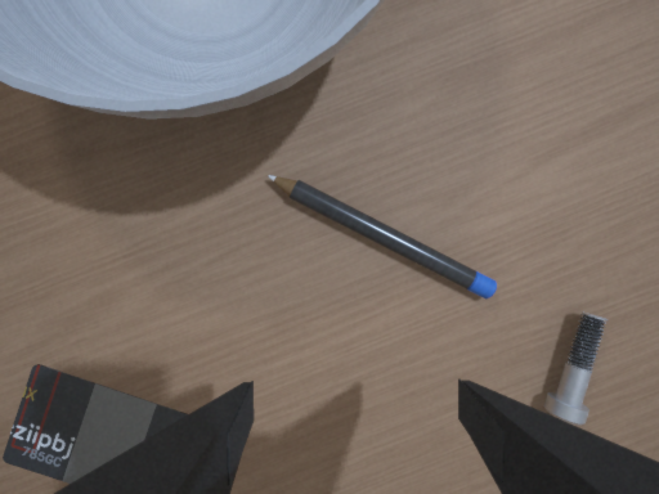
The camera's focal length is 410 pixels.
How far is the card at x=77, y=425 from me, looking through this camera? (Unit: cm) Leave out the unit.
20.6

What's the as-the-crow-flies distance from the pen at x=386, y=236 to the bolt at x=577, y=372? (Unit: cm) Leave out the unit.
11.4

Find the distance between the pen at x=386, y=236 and the camera. (Unit: cm) Leave out the unit.
19.4

What's the spatial distance between the card at x=77, y=425 and the spot at x=581, y=315? (Unit: cm) Leave out the unit.
26.3

